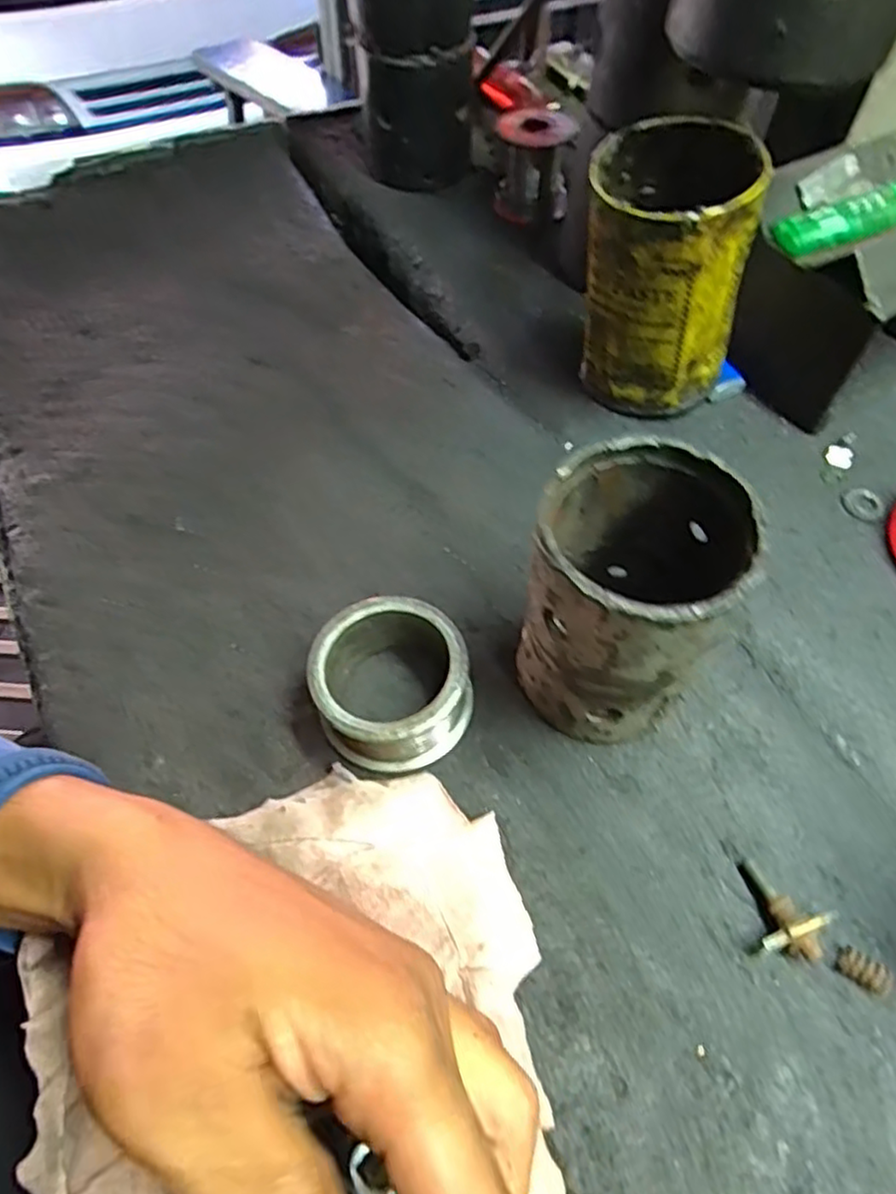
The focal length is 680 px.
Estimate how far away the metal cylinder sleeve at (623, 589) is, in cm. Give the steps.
Endpoints: (623, 436), (623, 743)
Real size ≈ 11.1 cm
Size in the image = 743 - 436 = 307 px
Depth = focal length × real size / size in the image = 680 × 11.1 / 307 = 24.6 cm
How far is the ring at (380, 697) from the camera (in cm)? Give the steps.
Endpoints: (387, 595), (387, 776)
Real size ≈ 7.3 cm
Size in the image = 776 - 595 = 181 px
Depth = focal length × real size / size in the image = 680 × 7.3 / 181 = 27.4 cm
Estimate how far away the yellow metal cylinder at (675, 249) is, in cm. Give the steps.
Endpoints: (680, 116), (667, 418)
Real size ≈ 15.2 cm
Size in the image = √((680 - 667)² + (418 - 116)²) = 302 px
Depth = focal length × real size / size in the image = 680 × 15.2 / 302 = 34.2 cm
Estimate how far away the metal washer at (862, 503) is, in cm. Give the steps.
Endpoints: (841, 505), (884, 505)
Real size ≈ 2.1 cm
Size in the image = 884 - 841 = 43 px
Depth = focal length × real size / size in the image = 680 × 2.1 / 43 = 33.2 cm
